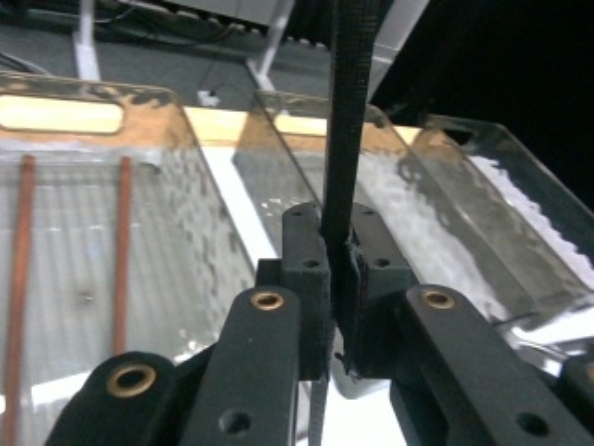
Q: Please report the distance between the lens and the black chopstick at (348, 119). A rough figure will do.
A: The estimated depth of the black chopstick at (348, 119) from the camera is 8 cm.
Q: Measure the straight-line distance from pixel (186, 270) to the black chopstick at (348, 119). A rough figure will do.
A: The direct distance between pixel (186, 270) and the black chopstick at (348, 119) works out to 24 cm.
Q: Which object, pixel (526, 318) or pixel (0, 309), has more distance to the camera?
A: In terms of distance to the camera, between pixel (526, 318) and pixel (0, 309) the larger belongs to pixel (526, 318).
